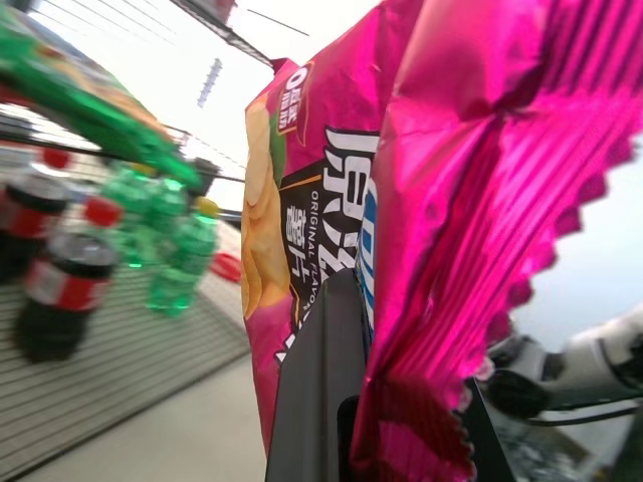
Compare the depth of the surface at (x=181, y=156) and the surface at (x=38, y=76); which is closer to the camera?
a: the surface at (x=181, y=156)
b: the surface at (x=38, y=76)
b: the surface at (x=38, y=76)

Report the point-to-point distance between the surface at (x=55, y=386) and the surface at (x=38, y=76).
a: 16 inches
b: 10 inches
b: 10 inches

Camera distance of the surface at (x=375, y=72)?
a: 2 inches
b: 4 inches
b: 4 inches

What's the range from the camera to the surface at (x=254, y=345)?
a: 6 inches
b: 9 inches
a: 6 inches

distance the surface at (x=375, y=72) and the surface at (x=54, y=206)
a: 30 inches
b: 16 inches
b: 16 inches

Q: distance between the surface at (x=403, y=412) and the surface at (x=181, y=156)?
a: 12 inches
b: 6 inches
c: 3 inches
a: 12 inches

